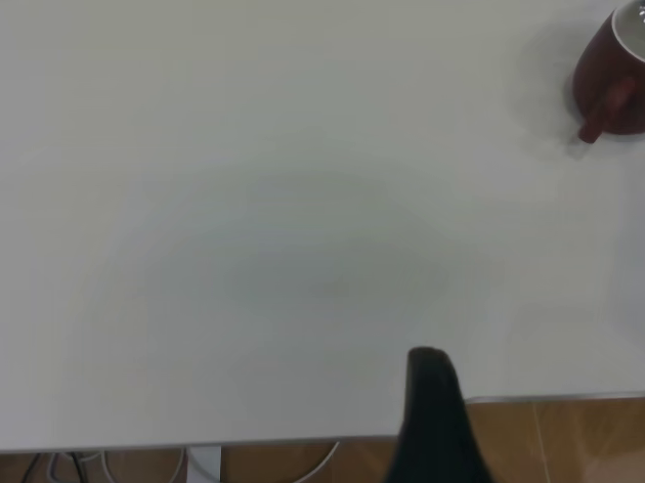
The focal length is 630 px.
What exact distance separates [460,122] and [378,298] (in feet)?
0.603

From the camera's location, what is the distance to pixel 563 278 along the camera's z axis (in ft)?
1.621

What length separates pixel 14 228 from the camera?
1.685 feet

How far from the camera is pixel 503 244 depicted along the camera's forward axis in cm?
50.7

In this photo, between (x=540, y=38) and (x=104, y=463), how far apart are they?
979mm

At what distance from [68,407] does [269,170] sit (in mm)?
241

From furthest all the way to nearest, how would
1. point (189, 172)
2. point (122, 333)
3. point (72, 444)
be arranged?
point (189, 172), point (122, 333), point (72, 444)

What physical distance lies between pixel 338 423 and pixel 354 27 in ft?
1.217

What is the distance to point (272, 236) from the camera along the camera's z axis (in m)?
0.510

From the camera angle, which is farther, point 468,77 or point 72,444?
point 468,77

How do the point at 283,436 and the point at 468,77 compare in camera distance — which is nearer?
the point at 283,436

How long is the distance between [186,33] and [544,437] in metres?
0.948

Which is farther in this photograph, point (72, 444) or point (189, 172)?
point (189, 172)

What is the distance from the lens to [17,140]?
0.550 m

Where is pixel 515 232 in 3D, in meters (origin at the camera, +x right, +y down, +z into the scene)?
(0.157, -0.007, 0.511)

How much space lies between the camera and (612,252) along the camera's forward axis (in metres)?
0.504

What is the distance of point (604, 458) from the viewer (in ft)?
3.731

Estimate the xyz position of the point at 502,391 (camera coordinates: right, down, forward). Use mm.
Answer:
(131, 110, 457)

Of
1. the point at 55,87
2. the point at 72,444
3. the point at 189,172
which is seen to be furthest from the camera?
the point at 55,87

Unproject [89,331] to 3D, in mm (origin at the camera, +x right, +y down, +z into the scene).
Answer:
(-175, 68, 477)

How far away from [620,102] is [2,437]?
0.520 metres

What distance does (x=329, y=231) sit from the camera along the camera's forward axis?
512 millimetres

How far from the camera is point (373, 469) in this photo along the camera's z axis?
8.6cm
